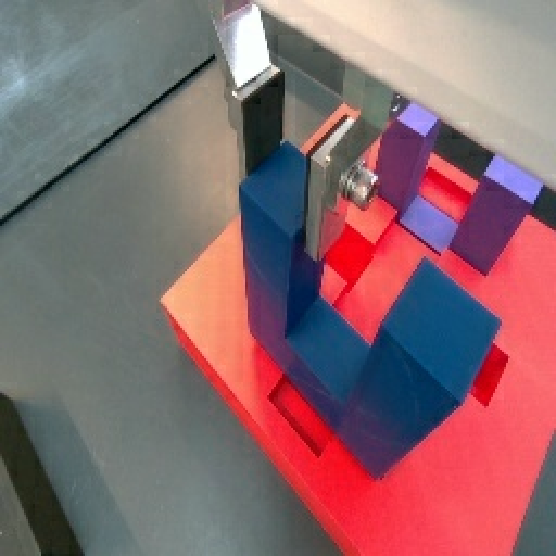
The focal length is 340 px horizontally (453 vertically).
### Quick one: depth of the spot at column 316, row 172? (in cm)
11.4 cm

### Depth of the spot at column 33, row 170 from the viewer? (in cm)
35.9 cm

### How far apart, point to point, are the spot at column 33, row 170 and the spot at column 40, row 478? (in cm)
24.7 cm

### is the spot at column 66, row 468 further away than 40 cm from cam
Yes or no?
no

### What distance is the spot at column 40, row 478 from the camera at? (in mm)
233 mm

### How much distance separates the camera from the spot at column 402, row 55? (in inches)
2.7 in

